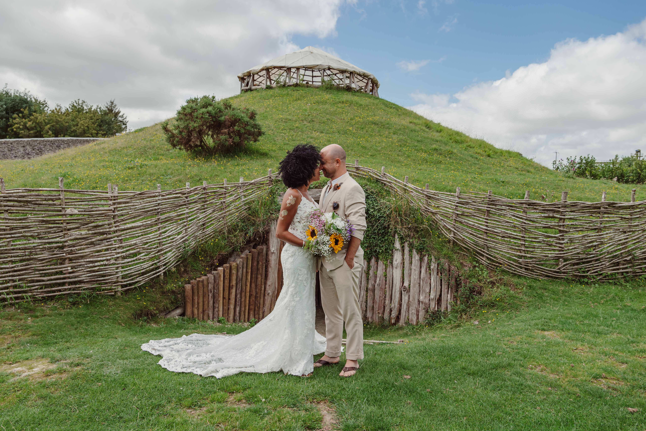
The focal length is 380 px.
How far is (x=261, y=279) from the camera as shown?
697 cm

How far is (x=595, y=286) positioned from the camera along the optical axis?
6.66 metres

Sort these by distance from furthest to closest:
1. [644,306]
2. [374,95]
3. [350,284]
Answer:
[374,95], [644,306], [350,284]

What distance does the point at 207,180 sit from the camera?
1063 centimetres

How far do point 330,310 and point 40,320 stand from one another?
3768 millimetres

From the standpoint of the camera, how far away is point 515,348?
175 inches

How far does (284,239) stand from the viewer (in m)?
3.65

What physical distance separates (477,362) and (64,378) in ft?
13.0

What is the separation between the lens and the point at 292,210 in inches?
143

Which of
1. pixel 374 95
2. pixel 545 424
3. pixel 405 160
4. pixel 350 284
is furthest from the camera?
pixel 374 95

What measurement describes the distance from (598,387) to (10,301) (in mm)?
6709

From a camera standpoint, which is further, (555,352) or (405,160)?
(405,160)

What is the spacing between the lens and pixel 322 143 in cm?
1511

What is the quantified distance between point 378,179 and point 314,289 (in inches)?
166

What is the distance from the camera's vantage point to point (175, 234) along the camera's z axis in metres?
6.46

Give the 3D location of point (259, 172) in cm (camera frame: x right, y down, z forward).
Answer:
(-186, -128, 1117)

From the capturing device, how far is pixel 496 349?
439 cm

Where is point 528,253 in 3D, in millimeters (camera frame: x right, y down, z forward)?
(3661, 679, 6806)

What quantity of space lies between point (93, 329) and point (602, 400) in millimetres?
5563

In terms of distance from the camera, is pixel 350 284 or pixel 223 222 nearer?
pixel 350 284

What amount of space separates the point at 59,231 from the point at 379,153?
12.2m

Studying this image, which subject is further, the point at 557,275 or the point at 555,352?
the point at 557,275

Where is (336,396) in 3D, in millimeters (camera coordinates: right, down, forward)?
(109, 1501, 3171)
